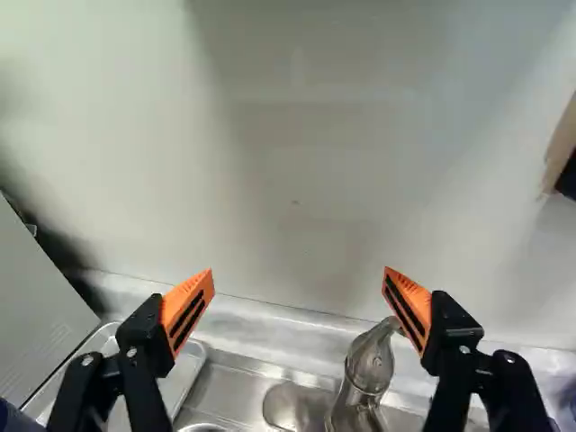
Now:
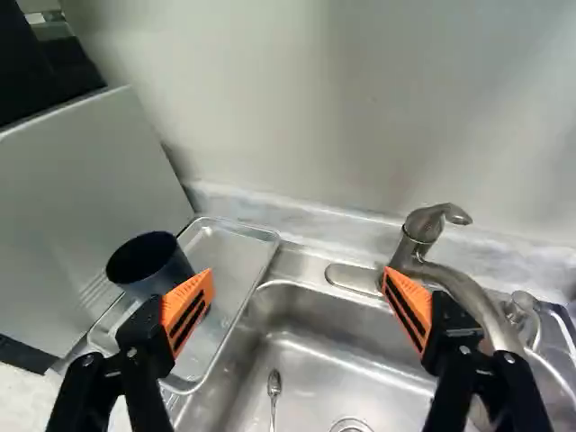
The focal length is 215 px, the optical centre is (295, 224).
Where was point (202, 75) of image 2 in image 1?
[92, 168]
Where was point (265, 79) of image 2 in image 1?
[166, 176]
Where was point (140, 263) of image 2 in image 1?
out of view
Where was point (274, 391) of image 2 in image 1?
out of view
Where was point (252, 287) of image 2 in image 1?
out of view
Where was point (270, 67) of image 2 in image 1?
[168, 165]
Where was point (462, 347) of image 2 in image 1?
on the gripper
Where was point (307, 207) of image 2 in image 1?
[239, 310]
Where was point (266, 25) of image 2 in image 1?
[156, 122]
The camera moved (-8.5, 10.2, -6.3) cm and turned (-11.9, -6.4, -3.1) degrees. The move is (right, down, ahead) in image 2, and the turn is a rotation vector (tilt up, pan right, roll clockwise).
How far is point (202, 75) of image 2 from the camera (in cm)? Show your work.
Match in image 1: (92, 168)
Lens distortion: small
Corrected for the turn = (92, 168) rotated by (11.9, 6.4, 3.1) degrees = (124, 114)
Shift in x = 124 - 202 = -78 px
Pixels from centre = 124 - 295 = -171 px
Depth = (focal length · move right - pixels from centre · move ahead) / shift = (215 · (-8.5) - (-171) · (-6.3)) / (-78) = (-1827.5 - 1077.3) / (-78) = -2904.8 / (-78) = 37.2 cm
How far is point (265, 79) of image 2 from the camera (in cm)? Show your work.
Match in image 1: (166, 176)
Lens distortion: small
Corrected for the turn = (166, 176) rotated by (11.9, 6.4, 3.1) degrees = (193, 124)
Shift in x = 193 - 265 = -72 px
Pixels from centre = 193 - 295 = -102 px
Depth = (focal length · move right - pixels from centre · move ahead) / shift = (215 · (-8.5) - (-102) · (-6.3)) / (-72) = (-1827.5 - 642.6) / (-72) = -2470.1 / (-72) = 34.3 cm
